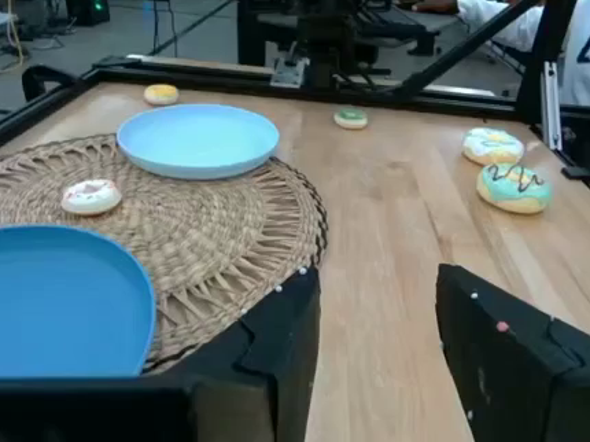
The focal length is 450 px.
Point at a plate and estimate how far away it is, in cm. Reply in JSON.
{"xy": [187, 140], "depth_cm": 54.4}
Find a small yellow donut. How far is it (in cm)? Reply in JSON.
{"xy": [159, 94], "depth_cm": 67.9}
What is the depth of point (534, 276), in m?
0.400
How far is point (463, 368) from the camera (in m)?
0.089
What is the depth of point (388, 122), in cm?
69.4
